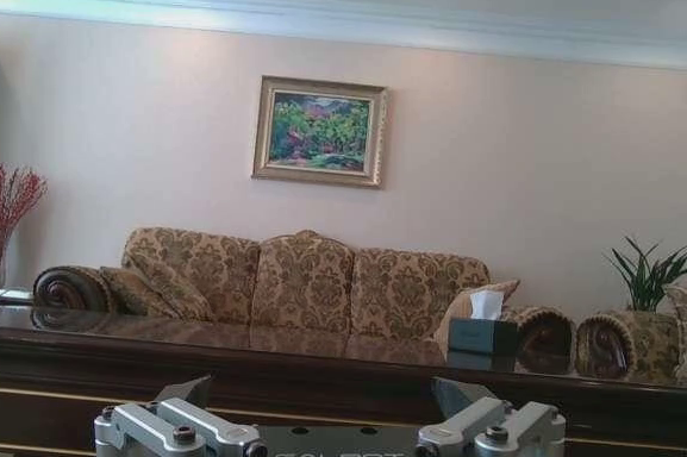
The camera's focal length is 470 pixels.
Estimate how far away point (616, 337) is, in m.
1.585
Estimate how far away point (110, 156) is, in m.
2.781
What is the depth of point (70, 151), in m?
2.783
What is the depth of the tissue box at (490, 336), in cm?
106.4
